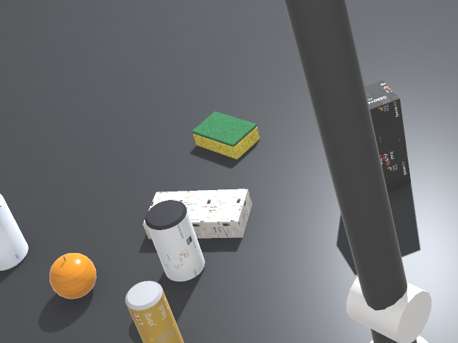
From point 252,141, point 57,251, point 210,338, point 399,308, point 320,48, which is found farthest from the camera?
point 252,141

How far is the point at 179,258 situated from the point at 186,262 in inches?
0.58

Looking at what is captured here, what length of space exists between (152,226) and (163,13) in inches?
37.41

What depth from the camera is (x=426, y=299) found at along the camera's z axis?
1.023m

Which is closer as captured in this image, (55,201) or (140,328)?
(140,328)

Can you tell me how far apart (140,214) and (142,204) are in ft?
0.089

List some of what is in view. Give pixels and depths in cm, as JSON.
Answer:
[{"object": "can", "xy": [175, 240], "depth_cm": 129.1}]

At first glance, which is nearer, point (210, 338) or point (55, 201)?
point (210, 338)

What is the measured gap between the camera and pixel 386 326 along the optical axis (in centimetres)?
100.6

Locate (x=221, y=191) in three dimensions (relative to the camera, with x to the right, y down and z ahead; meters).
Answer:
(-0.013, 0.033, 1.446)

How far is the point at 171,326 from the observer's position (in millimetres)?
1179

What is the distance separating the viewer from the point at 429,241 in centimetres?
129.3

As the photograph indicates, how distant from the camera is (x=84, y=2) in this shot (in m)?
2.268

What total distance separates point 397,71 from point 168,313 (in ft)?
2.494

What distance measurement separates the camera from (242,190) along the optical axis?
1.435 metres

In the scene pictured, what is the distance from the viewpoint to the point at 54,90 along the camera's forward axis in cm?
193.2

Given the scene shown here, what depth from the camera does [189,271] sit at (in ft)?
4.376

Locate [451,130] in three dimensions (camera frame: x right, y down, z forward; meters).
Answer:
(0.388, -0.072, 1.490)
